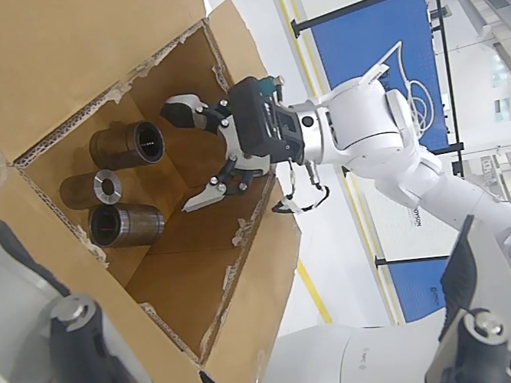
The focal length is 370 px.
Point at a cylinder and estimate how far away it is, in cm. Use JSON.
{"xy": [134, 145], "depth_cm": 40.9}
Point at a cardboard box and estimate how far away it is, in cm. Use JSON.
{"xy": [62, 10], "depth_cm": 21.6}
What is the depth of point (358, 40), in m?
2.910
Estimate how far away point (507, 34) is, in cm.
653.5
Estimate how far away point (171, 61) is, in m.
0.457
